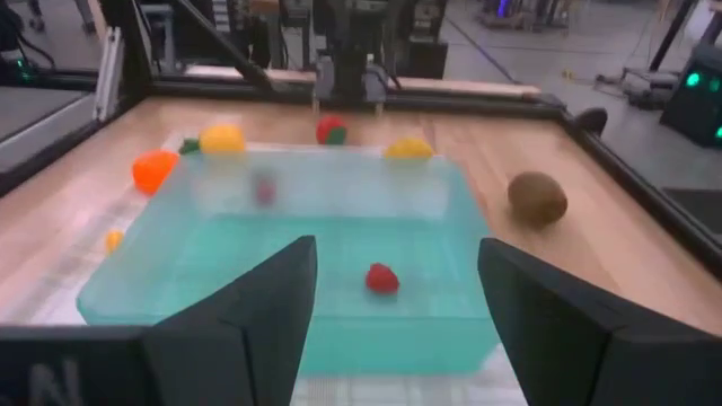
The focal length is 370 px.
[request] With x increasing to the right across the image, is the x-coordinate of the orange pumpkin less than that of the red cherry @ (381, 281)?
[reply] yes
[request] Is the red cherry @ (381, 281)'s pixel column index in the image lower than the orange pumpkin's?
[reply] no
